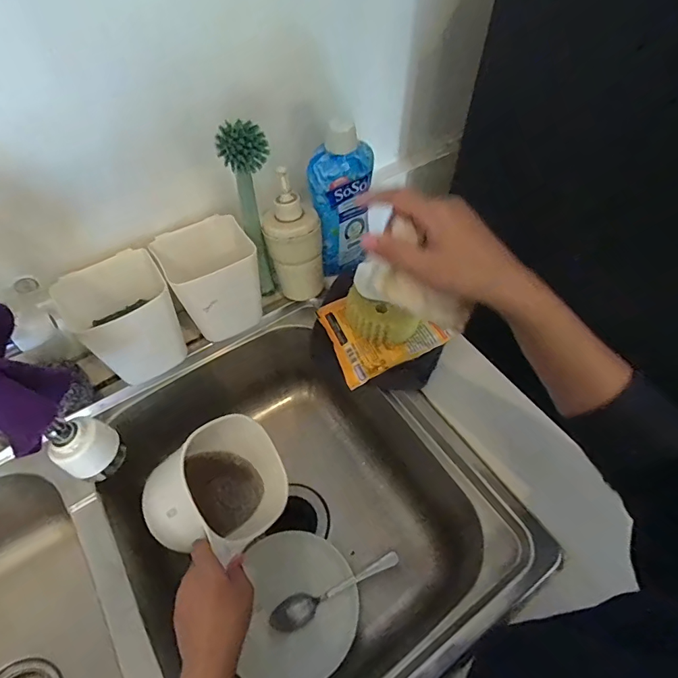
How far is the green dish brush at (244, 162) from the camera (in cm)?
55.0
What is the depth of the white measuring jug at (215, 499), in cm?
55.7
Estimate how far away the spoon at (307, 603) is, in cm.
56.5
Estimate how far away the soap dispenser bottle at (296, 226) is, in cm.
58.5
